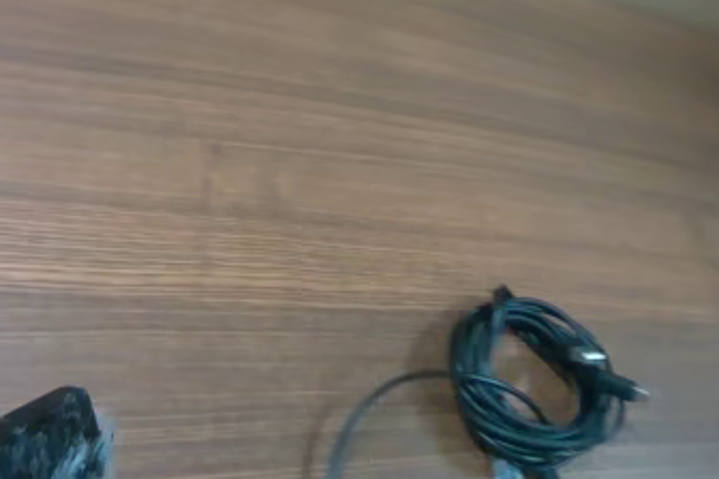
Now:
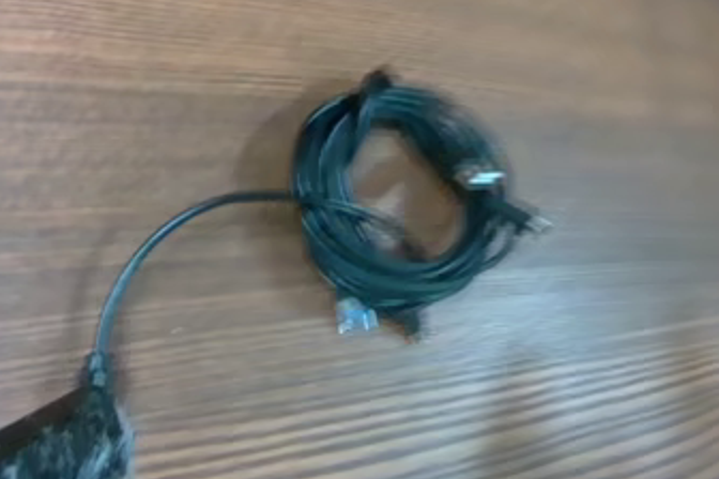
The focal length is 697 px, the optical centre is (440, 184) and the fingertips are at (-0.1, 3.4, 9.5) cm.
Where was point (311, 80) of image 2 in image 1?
[452, 298]
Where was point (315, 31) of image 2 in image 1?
[450, 265]
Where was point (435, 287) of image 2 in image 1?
[566, 444]
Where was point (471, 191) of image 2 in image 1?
[585, 367]
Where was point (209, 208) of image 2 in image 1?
[393, 385]
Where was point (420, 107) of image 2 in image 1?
[535, 314]
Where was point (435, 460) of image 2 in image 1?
out of view
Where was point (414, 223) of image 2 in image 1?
[542, 399]
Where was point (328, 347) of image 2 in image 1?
out of view
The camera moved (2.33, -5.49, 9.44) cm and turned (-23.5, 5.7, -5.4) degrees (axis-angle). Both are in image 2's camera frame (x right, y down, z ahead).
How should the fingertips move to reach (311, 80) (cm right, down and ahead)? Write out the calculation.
In image 1: (452, 298)
Lens distortion: small
With the camera's turn undone = (452, 298) rotated by (23.5, -5.7, 5.4) degrees = (384, 5)
Disparity in y = 5 - 80 = -75 px
Pixels from centre = 5 - 184 = -179 px
Depth = (focal length * move down - pixels from centre * move ahead) / disparity = (697 * (-5.49) - (-179) * 9.44) / (-75) = (-3826.53 - (-1689.76)) / (-75) = -2136.77 / (-75) = 28.5 cm
Right of the camera = (x - centre x) * depth / focal length = (311 - 440) * 28.5 / 697 = -5.3 cm
Down from the camera = (y - centre y) * depth / focal length = (80 - 184) * 28.5 / 697 = -4.3 cm
Offset = (right, down, depth) - fingertips = (-5.3, -4.3, 28.5) - (-0.1, 3.4, 9.5) = (-5.2, -7.7, 19.0) cm
If I closed now, would that point be between the fingertips? no
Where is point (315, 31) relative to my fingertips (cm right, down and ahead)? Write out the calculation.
In image 1: (450, 265)
Lens distortion: small
With the camera's turn undone = (450, 265) rotated by (23.5, -5.7, 5.4) degrees = (385, -30)
Disparity in x = 385 - 315 = 70 px
Pixels from centre = 385 - 440 = -55 px
Depth = (focal length * move right - pixels from centre * move ahead) / disparity = (697 * 2.33 - (-55) * 9.44) / 70 = (1624.01 - (-519.2)) / 70 = 2143.21 / 70 = 30.6 cm
Right of the camera = (x - centre x) * depth / focal length = (315 - 440) * 30.6 / 697 = -5.5 cm
Down from the camera = (y - centre y) * depth / focal length = (31 - 184) * 30.6 / 697 = -6.7 cm
Offset = (right, down, depth) - fingertips = (-5.5, -6.7, 30.6) - (-0.1, 3.4, 9.5) = (-5.4, -10.1, 21.1) cm
If I closed now, would that point be between the fingertips? no
